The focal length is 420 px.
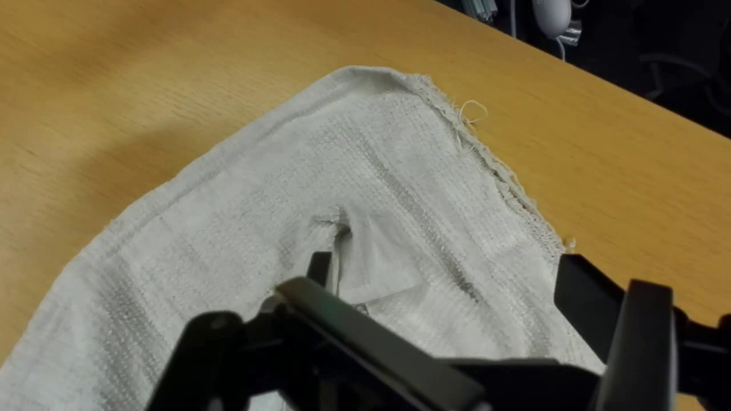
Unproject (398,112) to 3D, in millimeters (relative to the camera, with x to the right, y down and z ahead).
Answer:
(26, -79, 346)

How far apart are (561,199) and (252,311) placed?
0.842 feet

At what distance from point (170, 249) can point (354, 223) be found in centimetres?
13.5

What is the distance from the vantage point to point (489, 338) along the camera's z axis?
0.306 m

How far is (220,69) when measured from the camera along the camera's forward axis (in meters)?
0.348

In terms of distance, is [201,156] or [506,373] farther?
[201,156]

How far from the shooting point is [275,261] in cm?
30.6

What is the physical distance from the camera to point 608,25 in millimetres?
532

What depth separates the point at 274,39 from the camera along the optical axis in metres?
0.360

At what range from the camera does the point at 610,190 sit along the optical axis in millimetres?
348

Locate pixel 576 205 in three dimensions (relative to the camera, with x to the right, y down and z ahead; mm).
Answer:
(171, -2, 342)

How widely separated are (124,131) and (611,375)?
35.2 cm

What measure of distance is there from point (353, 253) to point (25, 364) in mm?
225

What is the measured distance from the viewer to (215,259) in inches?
11.91

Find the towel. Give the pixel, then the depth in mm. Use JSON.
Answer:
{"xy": [240, 194], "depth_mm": 317}

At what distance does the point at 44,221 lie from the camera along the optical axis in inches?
11.84

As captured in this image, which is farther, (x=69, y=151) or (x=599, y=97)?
(x=599, y=97)

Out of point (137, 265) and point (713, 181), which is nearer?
point (137, 265)
